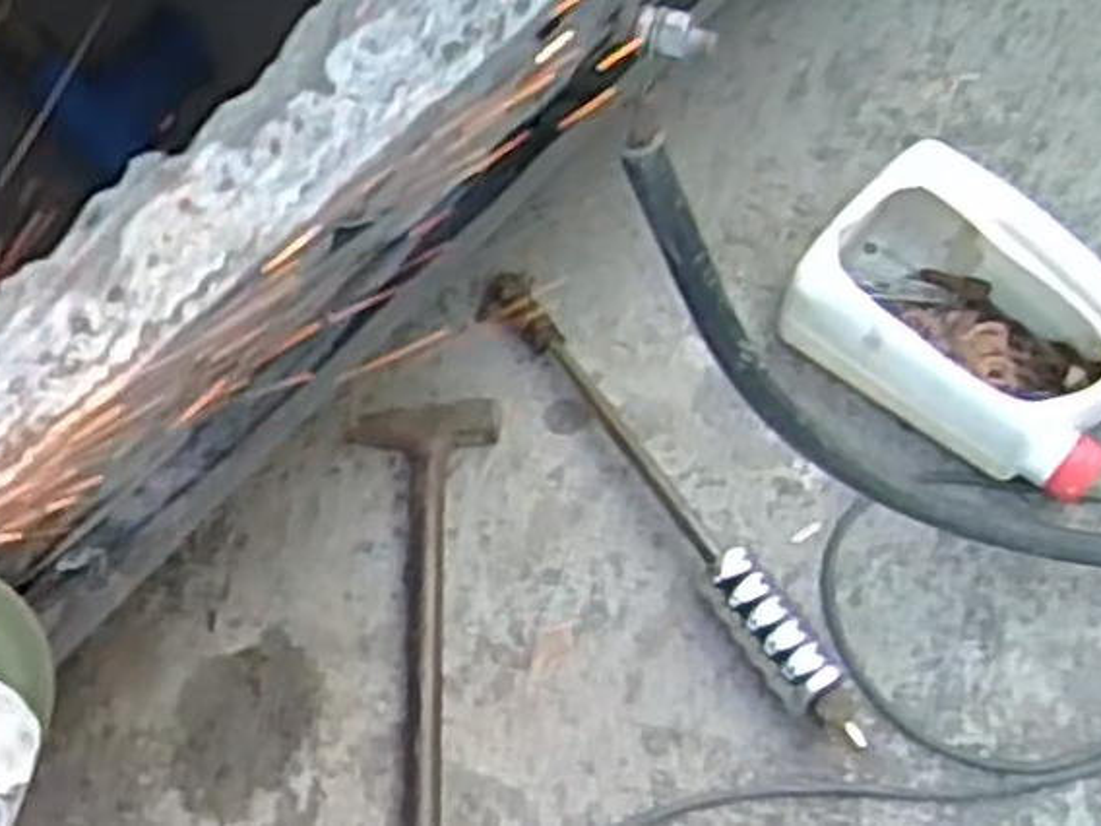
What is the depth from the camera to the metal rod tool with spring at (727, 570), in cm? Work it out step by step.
Opposite edges: (489, 281), (863, 748)
Actual size across the view ≈ 38.7 cm
Size in pixels = √((863 − 489)² + (748 − 281)²) = 598 px
Focal length ≈ 1390 px
Distance = focal length × actual size ÷ size in pixels = 1390 × 38.7 ÷ 598 = 90.0 cm
